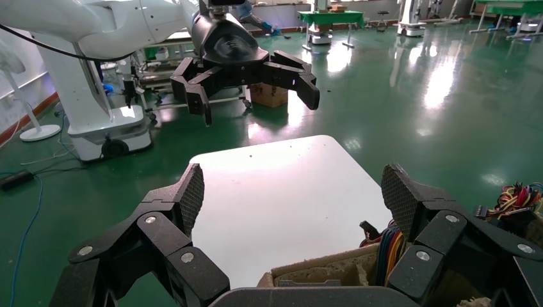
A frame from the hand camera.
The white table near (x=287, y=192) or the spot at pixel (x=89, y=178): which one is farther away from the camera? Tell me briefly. The spot at pixel (x=89, y=178), it's more distant.
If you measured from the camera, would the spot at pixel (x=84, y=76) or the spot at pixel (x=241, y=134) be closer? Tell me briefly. That would be the spot at pixel (x=84, y=76).
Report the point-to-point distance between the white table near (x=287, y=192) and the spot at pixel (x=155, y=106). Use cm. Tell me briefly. The distance is about 252 cm.
